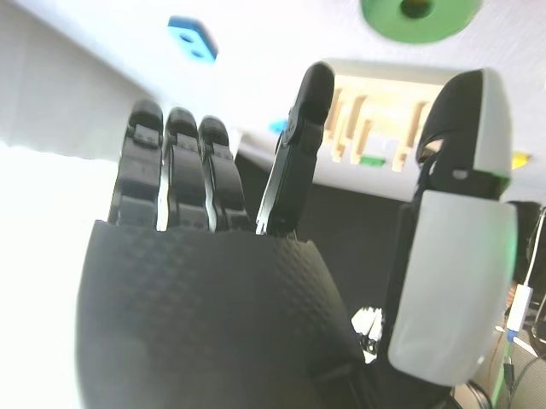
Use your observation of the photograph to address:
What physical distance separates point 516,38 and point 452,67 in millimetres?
39

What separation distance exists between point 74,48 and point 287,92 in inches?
9.06

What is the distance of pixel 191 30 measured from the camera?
19.0cm

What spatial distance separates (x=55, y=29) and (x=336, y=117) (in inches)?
10.82

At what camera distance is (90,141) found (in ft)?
1.160

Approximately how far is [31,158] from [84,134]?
0.216 ft

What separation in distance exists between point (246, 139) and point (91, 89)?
239mm

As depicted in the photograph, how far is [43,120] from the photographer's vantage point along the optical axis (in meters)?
0.293

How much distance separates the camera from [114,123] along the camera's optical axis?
1.234ft

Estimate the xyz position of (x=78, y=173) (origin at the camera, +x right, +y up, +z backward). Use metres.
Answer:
(-0.260, 0.066, -0.359)

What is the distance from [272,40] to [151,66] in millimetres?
165

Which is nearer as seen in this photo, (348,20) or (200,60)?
(348,20)

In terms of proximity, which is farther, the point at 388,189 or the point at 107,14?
the point at 388,189

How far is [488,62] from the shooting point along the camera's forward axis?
16.3 centimetres

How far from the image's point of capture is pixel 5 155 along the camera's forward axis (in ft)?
0.901

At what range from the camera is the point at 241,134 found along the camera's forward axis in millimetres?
446

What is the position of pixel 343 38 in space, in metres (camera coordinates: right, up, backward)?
(0.038, 0.116, -0.174)

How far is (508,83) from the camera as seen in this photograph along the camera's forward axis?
177 millimetres

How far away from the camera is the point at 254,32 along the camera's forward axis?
0.189 m

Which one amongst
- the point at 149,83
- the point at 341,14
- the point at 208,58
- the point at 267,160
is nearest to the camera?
the point at 341,14

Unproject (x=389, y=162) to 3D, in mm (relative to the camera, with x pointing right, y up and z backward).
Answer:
(163, 94, -427)

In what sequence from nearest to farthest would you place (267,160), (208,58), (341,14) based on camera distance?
(341,14)
(208,58)
(267,160)
